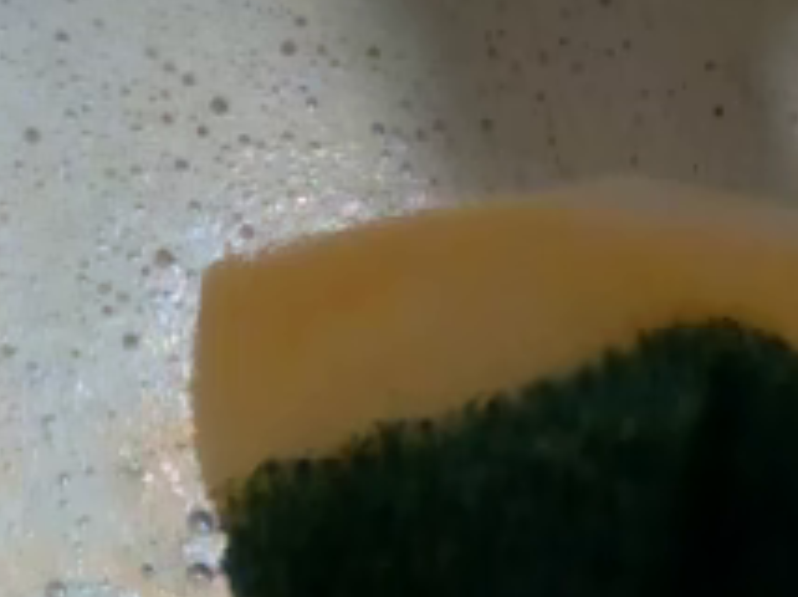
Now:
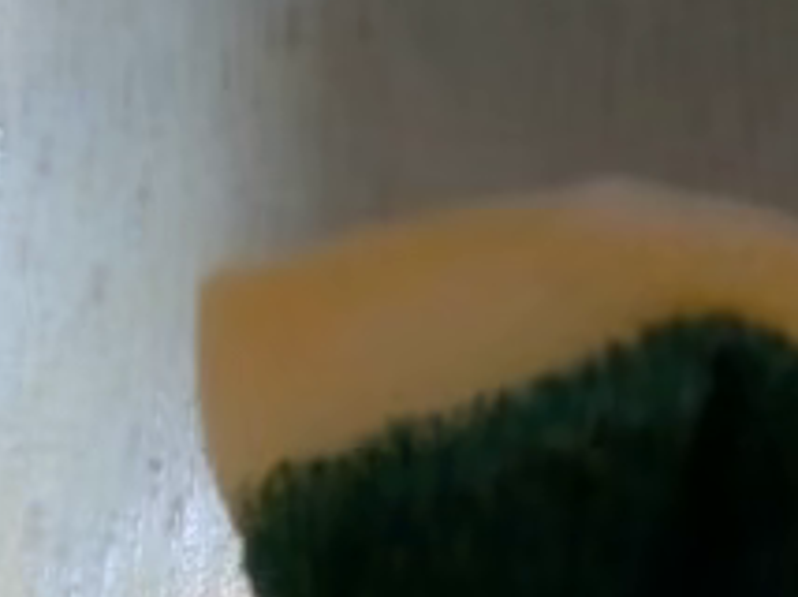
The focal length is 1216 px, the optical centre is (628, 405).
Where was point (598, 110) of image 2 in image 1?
out of view
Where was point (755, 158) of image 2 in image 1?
out of view
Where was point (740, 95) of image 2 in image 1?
out of view
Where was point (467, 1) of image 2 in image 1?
out of view
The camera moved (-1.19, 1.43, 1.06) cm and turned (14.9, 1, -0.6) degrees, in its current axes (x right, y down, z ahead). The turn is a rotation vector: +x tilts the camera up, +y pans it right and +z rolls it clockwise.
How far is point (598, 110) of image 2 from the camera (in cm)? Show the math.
Same point in image 1: out of view, so can't triangulate
Depth ~ 11.3 cm
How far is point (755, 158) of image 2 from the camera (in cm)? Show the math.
Same point in image 1: out of view, so can't triangulate
Depth ~ 11.4 cm
